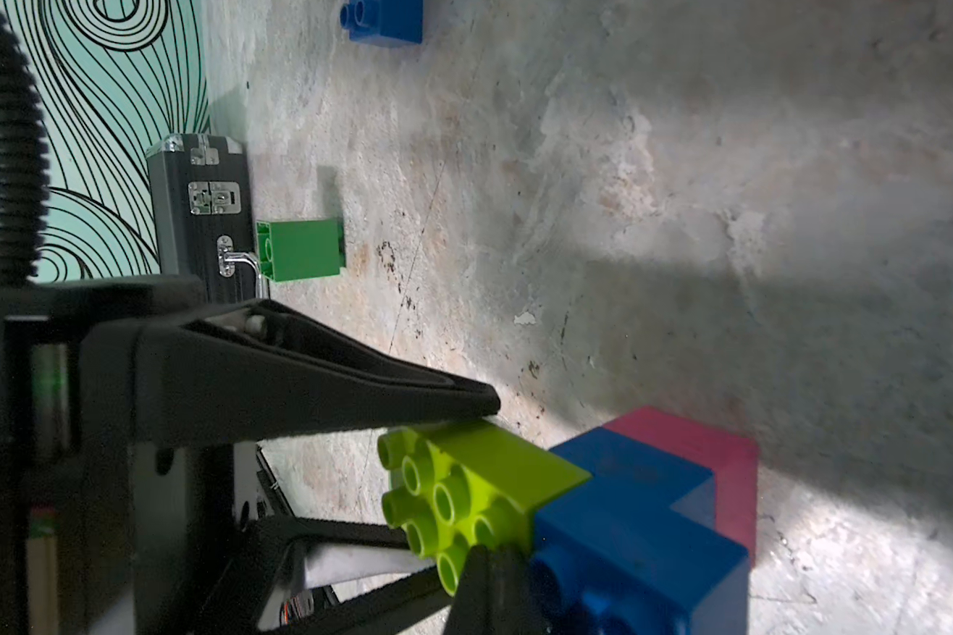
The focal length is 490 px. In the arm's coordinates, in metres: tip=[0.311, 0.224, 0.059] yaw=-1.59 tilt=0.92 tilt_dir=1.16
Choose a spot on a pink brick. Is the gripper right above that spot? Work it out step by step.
Pink brick: pixel (694, 449)
Going straight down, the gripper lands at: (663, 468)
Error right in the image ≈ 0.015 m
Error up in the image ≈ 0.014 m
Image right, in the arm's axes = (cos(yaw), sin(yaw)) = (cos(-1.59), sin(-1.59)) = (-0.019, -1.000)
Image up, in the arm's axes = (-sin(yaw), cos(yaw)) = (1.000, -0.019)
Move = error right × image right + error up × image up = 0.015 × (-0.019, -1.000) + 0.014 × (1.000, -0.019) = (0.014, -0.015) m
Goal = tip + move = (0.311, 0.224) + (0.014, -0.015) = (0.325, 0.209) m
Distance to move = √(0.014² + (-0.015)²) = 0.021 m
Lined up (within 0.02 m)? 0.021 ≥ 0.02, so no
